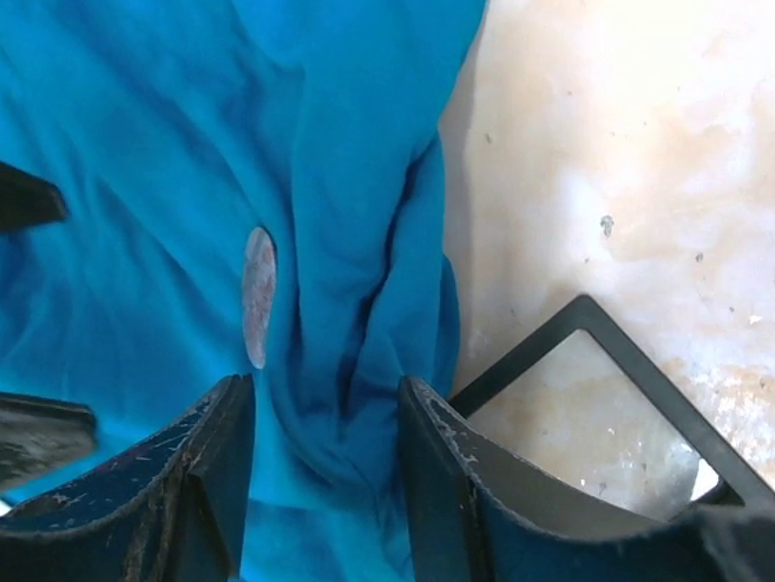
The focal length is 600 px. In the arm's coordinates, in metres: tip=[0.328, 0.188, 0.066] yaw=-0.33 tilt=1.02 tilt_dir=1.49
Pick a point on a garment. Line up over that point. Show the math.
Garment: pixel (346, 316)
Where the gripper would land: (335, 387)
Error right in the picture ≈ 0.002 m
Error up in the picture ≈ 0.019 m
Picture right, in the arm's axes = (cos(yaw), sin(yaw)) = (cos(-0.33), sin(-0.33)) = (0.946, -0.324)
Picture up, in the arm's axes = (-sin(yaw), cos(yaw)) = (0.324, 0.946)
Move = error right · picture right + error up · picture up = 0.002 · (0.946, -0.324) + 0.019 · (0.324, 0.946) = (0.008, 0.017) m
Goal = tip + move = (0.328, 0.188) + (0.008, 0.017) = (0.336, 0.205) m
Length of the move = √(0.008² + 0.017²) = 0.019 m
Lined up before moving (within 0.02 m)? 0.019 < 0.02, so yes
